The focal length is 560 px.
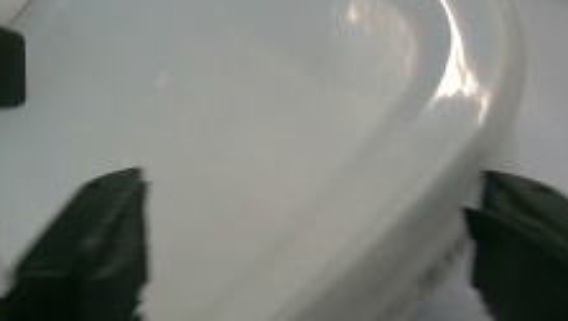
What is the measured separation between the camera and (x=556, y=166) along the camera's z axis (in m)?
0.152

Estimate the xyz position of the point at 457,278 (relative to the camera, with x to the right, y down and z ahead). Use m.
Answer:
(0.046, 0.032, 0.149)

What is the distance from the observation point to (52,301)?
67 mm

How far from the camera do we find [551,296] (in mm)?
78

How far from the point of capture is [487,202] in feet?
0.309

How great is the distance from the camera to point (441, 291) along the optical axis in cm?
14.9

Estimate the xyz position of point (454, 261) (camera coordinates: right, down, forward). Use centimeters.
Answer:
(4.6, 2.7, 14.9)

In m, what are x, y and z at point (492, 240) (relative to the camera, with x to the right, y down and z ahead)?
(0.034, 0.013, 0.091)

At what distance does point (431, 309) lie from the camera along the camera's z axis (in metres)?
0.148

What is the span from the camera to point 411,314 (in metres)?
0.146

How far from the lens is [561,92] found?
0.160 m

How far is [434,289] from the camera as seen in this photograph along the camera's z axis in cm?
14.9

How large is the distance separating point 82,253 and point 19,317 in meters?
0.011
